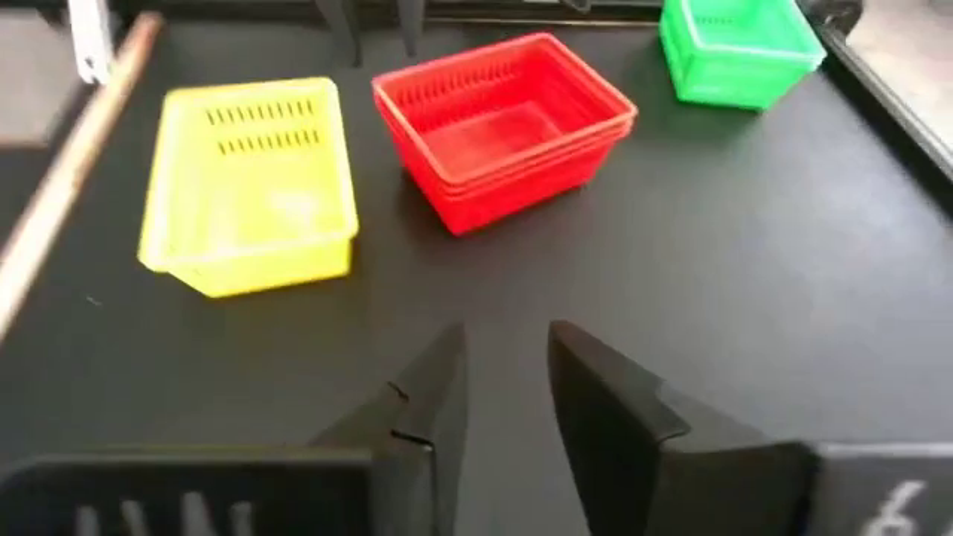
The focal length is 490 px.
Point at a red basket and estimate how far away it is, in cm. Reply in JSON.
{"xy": [508, 119], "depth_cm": 40.6}
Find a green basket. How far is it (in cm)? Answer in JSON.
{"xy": [733, 57], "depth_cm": 41.1}
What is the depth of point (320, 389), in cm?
27.7
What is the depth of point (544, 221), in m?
0.363
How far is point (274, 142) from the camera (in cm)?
37.1
